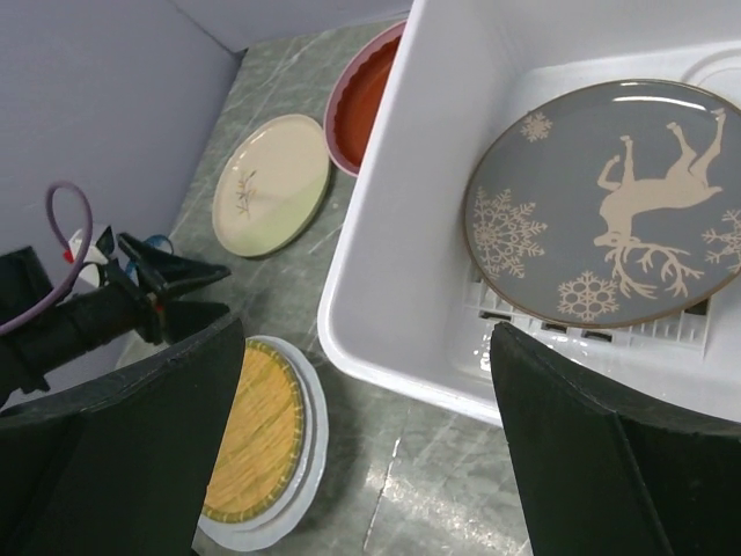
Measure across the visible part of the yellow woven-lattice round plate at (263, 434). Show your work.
Real span ≈ 15.8 cm
Edges: (240, 521), (284, 357)
Apparent span = √((284 − 240)² + (521 − 357)²) = 170 px
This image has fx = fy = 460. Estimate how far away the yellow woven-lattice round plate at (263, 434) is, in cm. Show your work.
Distance from the camera = focal length × real span ÷ apparent span = 460 × 15.8 ÷ 170 = 42.8 cm
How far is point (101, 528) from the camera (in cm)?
7.7
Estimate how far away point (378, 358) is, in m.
0.288
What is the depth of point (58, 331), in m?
0.427
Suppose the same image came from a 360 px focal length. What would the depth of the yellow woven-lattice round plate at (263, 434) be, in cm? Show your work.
Distance from the camera = focal length × real span ÷ apparent span = 360 × 15.8 ÷ 170 = 33.5 cm
